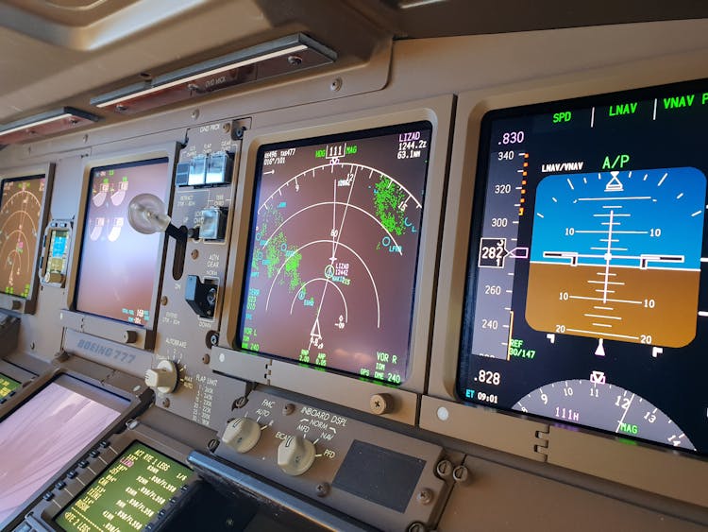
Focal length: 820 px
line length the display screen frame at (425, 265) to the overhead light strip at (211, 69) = 25.8 centimeters.
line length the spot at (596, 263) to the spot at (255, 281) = 30.6 centimeters.
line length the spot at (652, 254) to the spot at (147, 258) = 51.8 centimeters.
